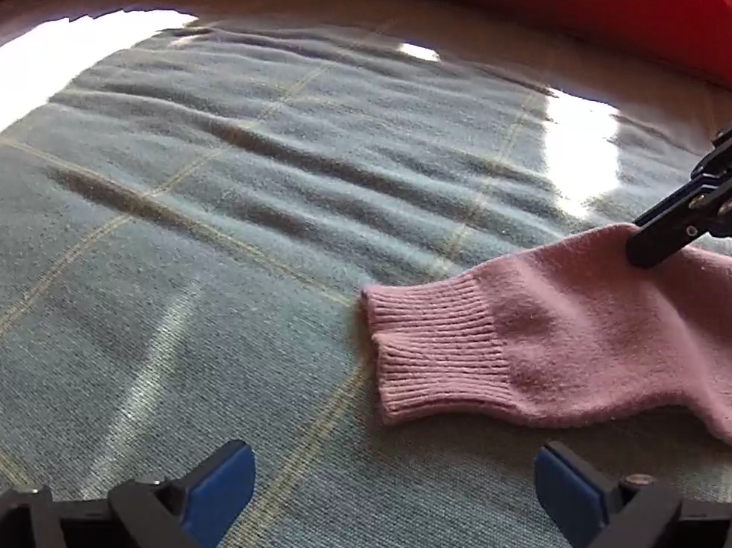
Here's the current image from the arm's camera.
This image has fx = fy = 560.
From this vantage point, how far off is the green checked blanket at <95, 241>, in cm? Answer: 25.4
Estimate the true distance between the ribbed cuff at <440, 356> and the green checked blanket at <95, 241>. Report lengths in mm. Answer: 183
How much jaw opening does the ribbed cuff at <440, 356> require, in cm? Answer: 5.2
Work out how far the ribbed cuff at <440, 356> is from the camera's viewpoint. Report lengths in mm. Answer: 221
